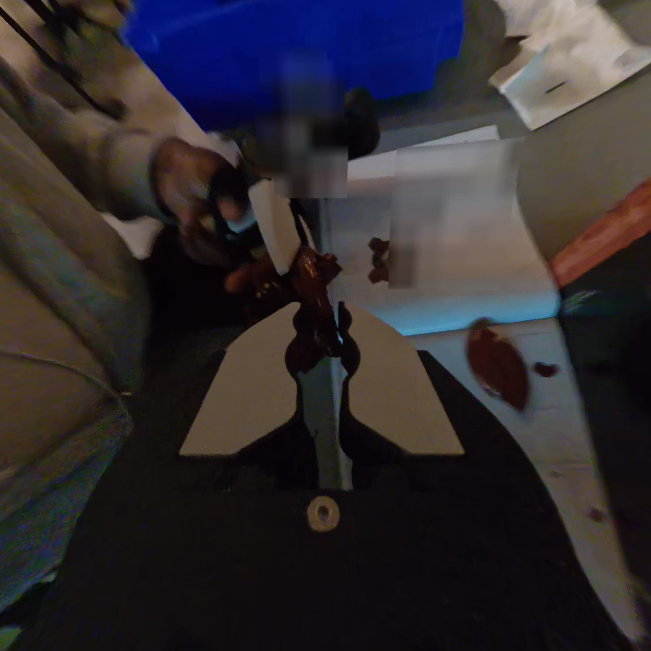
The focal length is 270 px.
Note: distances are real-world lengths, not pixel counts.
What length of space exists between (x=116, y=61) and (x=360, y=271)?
252.4cm

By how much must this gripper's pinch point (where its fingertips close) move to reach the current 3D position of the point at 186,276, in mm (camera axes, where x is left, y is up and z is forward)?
(141, 40, 135)

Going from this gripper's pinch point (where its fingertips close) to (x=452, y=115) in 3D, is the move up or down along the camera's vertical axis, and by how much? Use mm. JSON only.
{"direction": "up", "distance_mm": 201}

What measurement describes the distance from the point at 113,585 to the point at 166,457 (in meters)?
0.023

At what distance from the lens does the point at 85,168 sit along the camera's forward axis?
0.801 ft

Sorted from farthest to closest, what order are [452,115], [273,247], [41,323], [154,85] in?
1. [154,85]
2. [452,115]
3. [41,323]
4. [273,247]

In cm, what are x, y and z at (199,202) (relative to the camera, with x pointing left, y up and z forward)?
(9.8, 9.6, 21.3)

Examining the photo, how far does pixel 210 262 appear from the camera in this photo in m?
0.218

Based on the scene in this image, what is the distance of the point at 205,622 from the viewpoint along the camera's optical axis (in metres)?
0.038

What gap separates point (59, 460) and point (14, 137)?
21.3 cm

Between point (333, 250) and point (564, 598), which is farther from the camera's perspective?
point (333, 250)

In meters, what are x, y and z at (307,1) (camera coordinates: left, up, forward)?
(0.014, 0.252, 0.213)

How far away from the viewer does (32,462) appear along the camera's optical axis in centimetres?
14.9

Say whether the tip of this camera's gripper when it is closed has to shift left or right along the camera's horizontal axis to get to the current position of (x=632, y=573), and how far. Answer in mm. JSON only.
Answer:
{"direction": "right", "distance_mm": 183}

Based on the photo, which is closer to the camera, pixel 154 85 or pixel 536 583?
pixel 536 583

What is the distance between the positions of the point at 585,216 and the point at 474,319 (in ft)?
0.414

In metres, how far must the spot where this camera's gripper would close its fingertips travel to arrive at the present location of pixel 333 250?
0.138

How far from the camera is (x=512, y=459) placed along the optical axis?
0.062 metres

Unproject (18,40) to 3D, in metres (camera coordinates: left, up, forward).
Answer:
(2.246, 2.083, 1.996)

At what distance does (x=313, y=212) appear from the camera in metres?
0.283

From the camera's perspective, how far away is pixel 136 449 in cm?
6.4

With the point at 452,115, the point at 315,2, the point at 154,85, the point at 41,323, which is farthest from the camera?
the point at 154,85

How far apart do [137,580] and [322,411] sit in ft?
0.636

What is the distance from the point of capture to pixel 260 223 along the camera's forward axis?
147 mm

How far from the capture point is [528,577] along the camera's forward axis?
0.138 ft

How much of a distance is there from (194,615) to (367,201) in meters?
0.292

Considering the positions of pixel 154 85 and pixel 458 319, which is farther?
pixel 154 85
